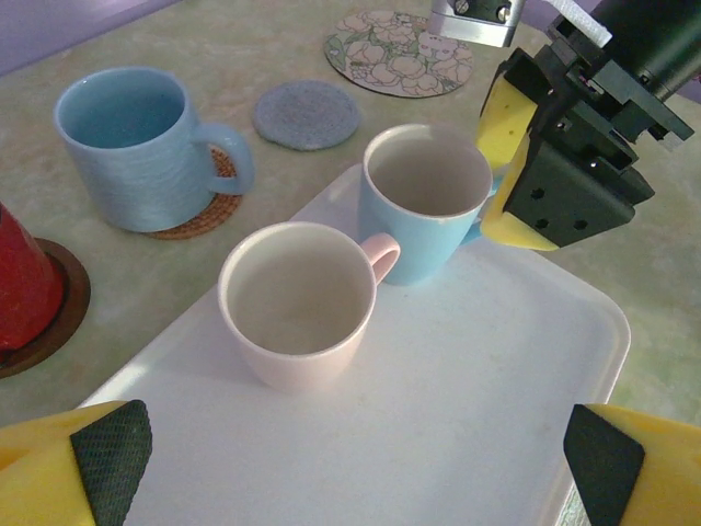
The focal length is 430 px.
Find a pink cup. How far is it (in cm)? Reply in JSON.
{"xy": [298, 301], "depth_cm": 29.8}
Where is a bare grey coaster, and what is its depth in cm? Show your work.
Position in the image: (307, 112)
Edges: (253, 122), (357, 109)
Size in pixels = sqrt((357 - 253)^2 + (122 - 109)^2) = 105 px
Physical size ≈ 10.9 cm
Depth = focal length * physical size / size in pixels = 430 * 10.9 / 105 = 44.6 cm
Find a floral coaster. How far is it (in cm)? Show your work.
Position in the image: (400, 36)
Edges: (329, 37), (470, 72)
Size in pixels = sqrt((470 - 329)^2 + (72 - 37)^2) = 145 px
Physical size ≈ 17.8 cm
Depth = focal length * physical size / size in pixels = 430 * 17.8 / 145 = 52.8 cm
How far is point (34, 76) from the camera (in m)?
0.446
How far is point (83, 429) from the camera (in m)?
0.076
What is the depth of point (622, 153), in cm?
18.6
